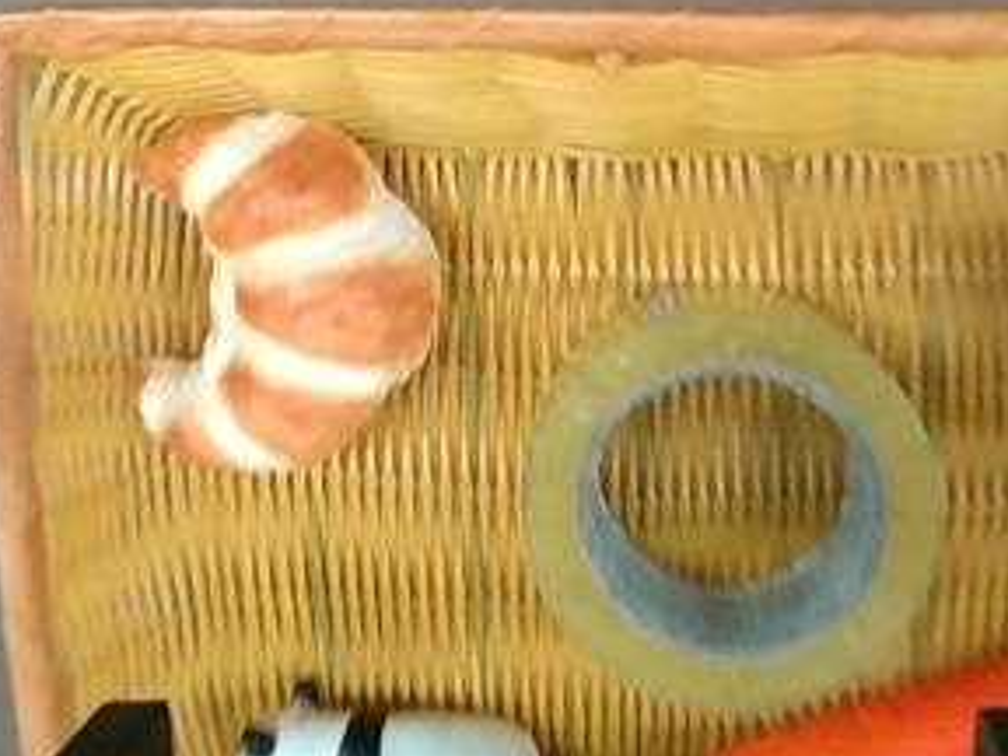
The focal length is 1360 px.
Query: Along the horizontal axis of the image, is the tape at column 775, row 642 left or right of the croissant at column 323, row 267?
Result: right
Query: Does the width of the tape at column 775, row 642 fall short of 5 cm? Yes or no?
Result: no
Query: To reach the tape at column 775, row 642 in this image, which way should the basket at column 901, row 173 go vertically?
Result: down
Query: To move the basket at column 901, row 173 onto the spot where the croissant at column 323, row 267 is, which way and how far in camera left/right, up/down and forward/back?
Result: left: 15.6 cm / down: 2.8 cm / back: 4.5 cm
